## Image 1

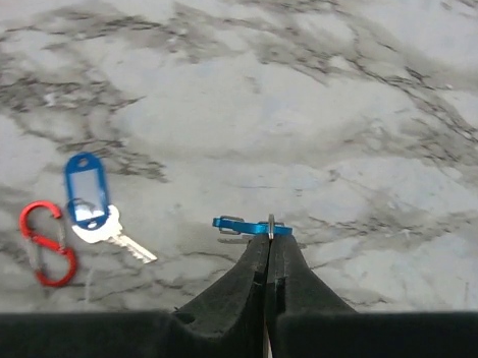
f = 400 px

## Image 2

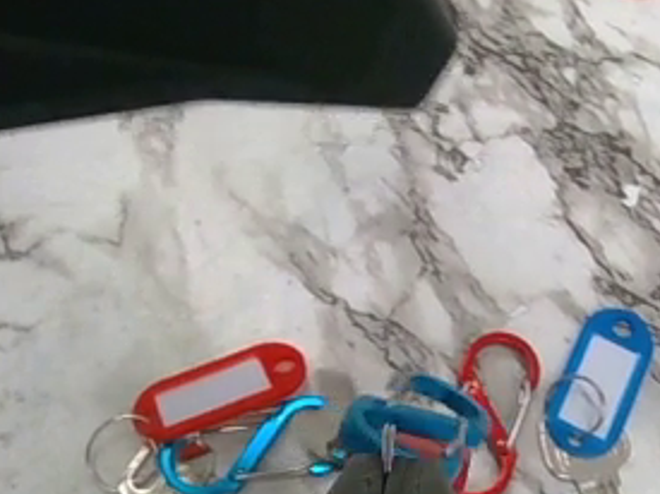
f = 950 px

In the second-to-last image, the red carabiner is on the left.
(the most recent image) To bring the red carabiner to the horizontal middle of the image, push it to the left.
